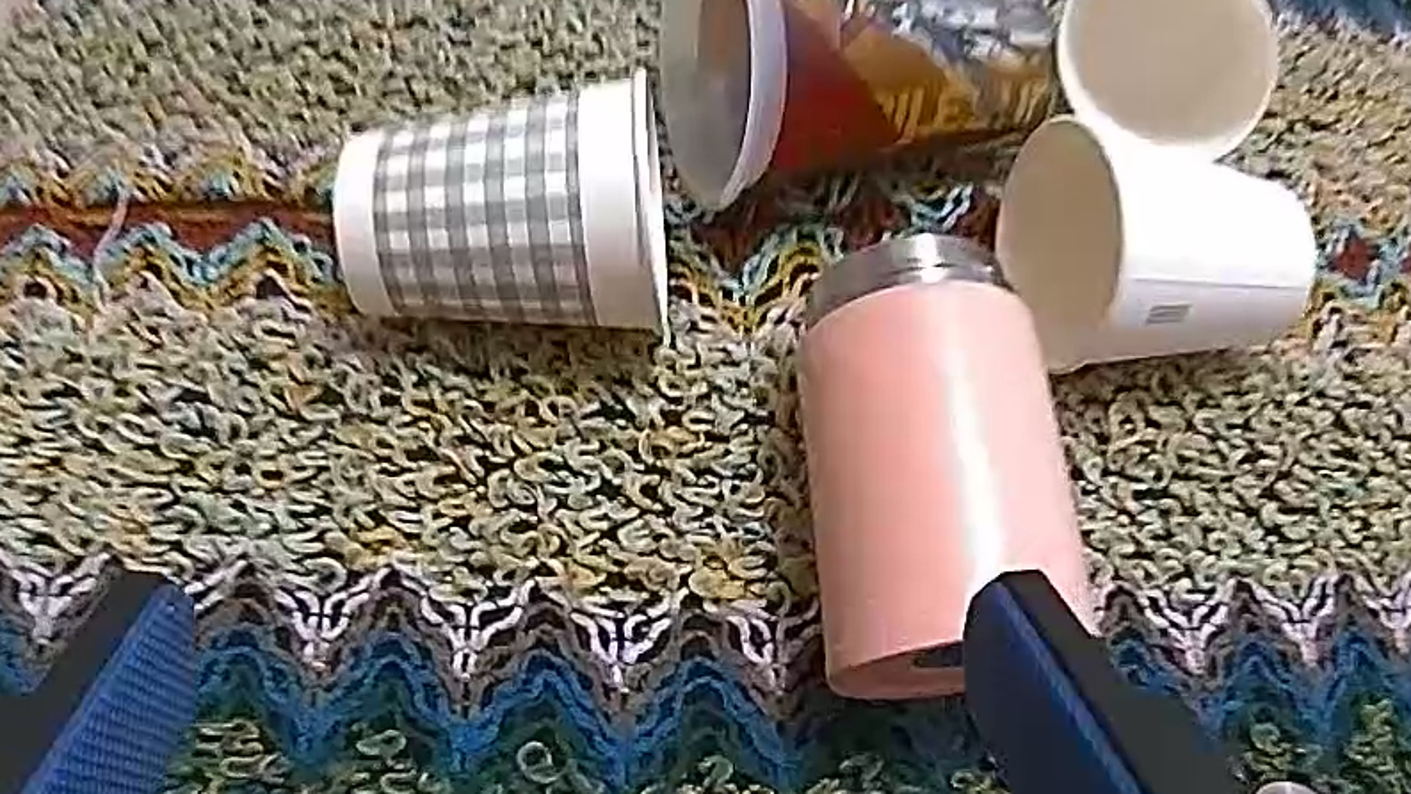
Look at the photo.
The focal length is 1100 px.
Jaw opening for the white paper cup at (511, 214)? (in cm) 5.6 cm
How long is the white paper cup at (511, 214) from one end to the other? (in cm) 8.7 cm
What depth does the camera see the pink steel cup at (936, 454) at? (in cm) 23.4 cm
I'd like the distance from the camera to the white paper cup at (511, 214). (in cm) 27.5 cm
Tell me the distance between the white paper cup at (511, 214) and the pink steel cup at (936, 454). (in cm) 11.9 cm
